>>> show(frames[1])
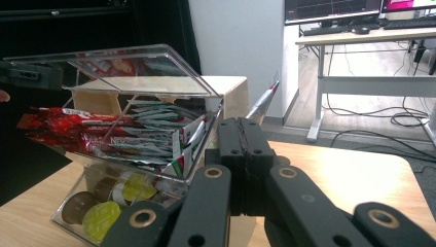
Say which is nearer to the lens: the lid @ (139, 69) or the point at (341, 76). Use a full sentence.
The nearer to the camera, of the lid @ (139, 69) and the point at (341, 76), is the lid @ (139, 69).
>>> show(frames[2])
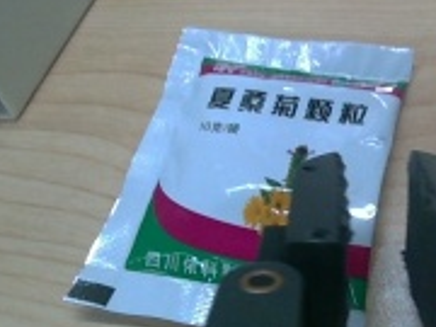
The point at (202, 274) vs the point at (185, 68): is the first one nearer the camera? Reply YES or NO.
YES.
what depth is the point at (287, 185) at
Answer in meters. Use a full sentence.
The point at (287, 185) is at a depth of 0.13 m.
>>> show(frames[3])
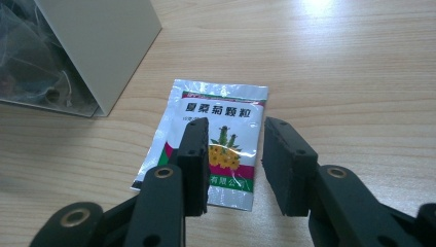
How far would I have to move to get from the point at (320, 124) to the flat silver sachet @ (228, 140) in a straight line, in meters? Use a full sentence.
The distance separating the point at (320, 124) and the flat silver sachet @ (228, 140) is roughly 0.06 m.
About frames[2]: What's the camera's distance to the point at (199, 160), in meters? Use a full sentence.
Seen from the camera, the point at (199, 160) lies at a depth of 0.14 m.
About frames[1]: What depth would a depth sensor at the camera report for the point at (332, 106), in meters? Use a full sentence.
From where the picture was taken, the point at (332, 106) is about 2.17 m away.
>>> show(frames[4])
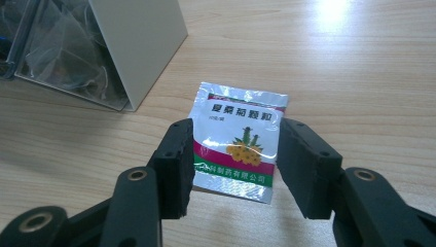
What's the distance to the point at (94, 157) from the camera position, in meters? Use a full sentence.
The camera is separated from the point at (94, 157) by 0.18 m.
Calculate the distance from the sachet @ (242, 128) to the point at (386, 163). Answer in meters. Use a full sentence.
Going straight from the sachet @ (242, 128) to the point at (386, 163) covers 0.09 m.
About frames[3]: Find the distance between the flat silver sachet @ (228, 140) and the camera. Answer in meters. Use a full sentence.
Along the camera's viewing axis, the flat silver sachet @ (228, 140) is 0.14 m out.
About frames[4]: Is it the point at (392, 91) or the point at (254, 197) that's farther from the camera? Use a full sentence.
Of the two, the point at (392, 91) and the point at (254, 197), the farther is the point at (392, 91).
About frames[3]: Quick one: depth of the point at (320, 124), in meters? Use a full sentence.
Looking through the camera, the point at (320, 124) is about 0.14 m away.
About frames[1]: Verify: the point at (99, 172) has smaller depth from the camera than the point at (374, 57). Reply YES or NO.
YES.
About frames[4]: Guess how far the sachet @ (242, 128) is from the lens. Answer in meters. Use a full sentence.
Along the camera's viewing axis, the sachet @ (242, 128) is 0.15 m out.
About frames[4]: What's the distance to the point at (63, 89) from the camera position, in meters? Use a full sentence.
The point at (63, 89) has a depth from the camera of 0.15 m.
